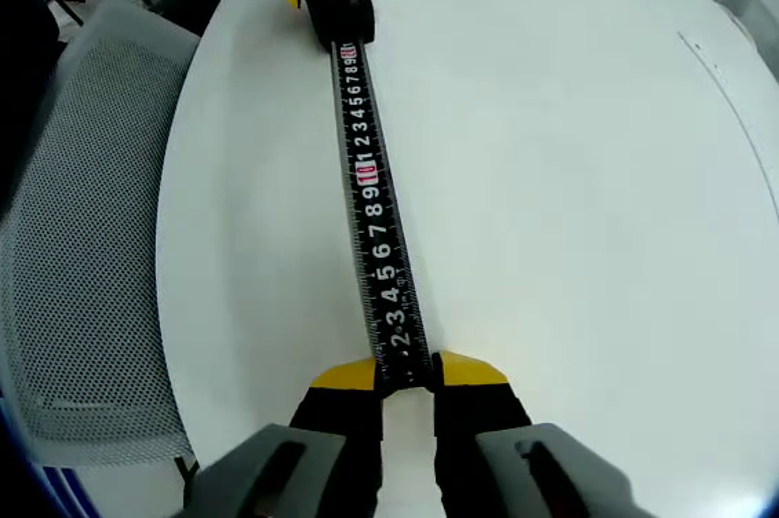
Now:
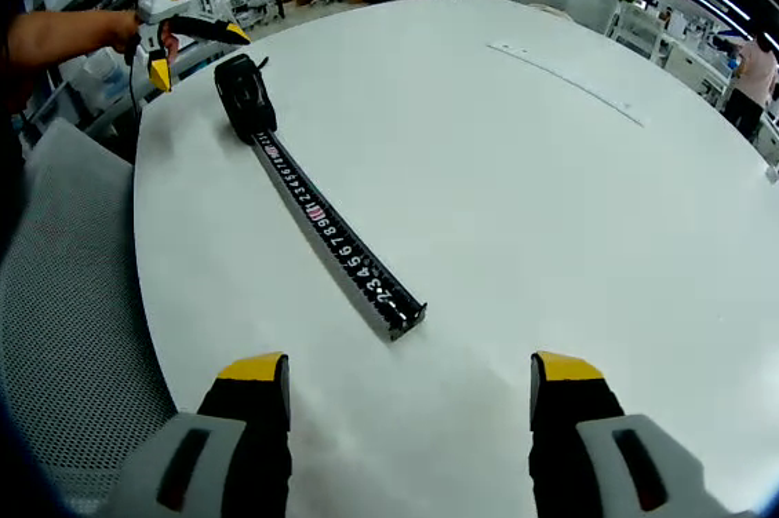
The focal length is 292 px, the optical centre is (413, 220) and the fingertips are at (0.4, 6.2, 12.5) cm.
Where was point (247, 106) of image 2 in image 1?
[338, 1]
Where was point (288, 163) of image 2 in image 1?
[365, 91]
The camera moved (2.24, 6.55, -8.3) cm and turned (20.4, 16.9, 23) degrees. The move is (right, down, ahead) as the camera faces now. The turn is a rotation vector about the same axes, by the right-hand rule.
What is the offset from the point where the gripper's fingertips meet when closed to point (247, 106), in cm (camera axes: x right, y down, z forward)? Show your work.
In image 1: (338, 1)
Lens distortion: too large to triangulate
Estimated depth ≈ 24.1 cm
Right of the camera ≈ -16.5 cm
Down from the camera ≈ -11.4 cm
Offset = (right, down, depth) - fingertips = (-16.5, -11.4, 24.1) - (0.4, 6.2, 12.5) = (-16.9, -17.6, 11.6) cm
Would the fingertips close on that exact spot? no
